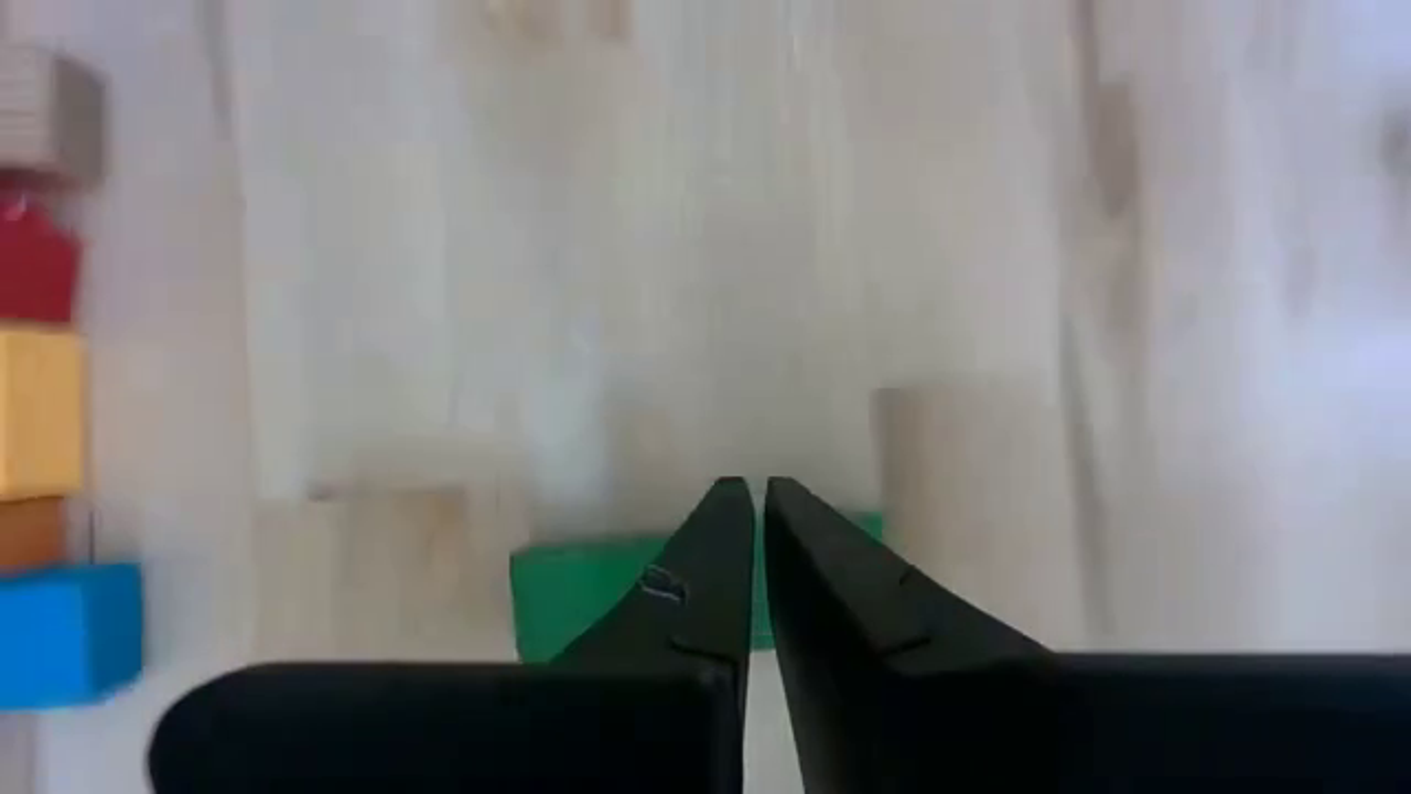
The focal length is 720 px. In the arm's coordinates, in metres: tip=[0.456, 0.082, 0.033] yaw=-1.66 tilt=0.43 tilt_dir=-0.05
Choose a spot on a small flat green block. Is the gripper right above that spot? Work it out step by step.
Small flat green block: pixel (578, 596)
Spot straight below the gripper: (756, 495)
Offset right in the picture ≈ -0.035 m
Offset up in the picture ≈ -0.020 m
Picture right, in the arm's axes = (cos(yaw), sin(yaw)) = (cos(-1.66), sin(-1.66)) = (-0.089, -0.996)
Picture up, in the arm's axes = (-sin(yaw), cos(yaw)) = (0.996, -0.089)
Move = offset right × picture right + offset up × picture up = -0.035 × (-0.089, -0.996) + (-0.020) × (0.996, -0.089) = (-0.017, 0.037) m
Goal = tip + move = (0.456, 0.082) + (-0.017, 0.037) = (0.439, 0.119) m
Distance to move = √((-0.017)² + 0.037²) = 0.041 m
Lined up (within 0.02 m)? 0.041 ≥ 0.02, so no
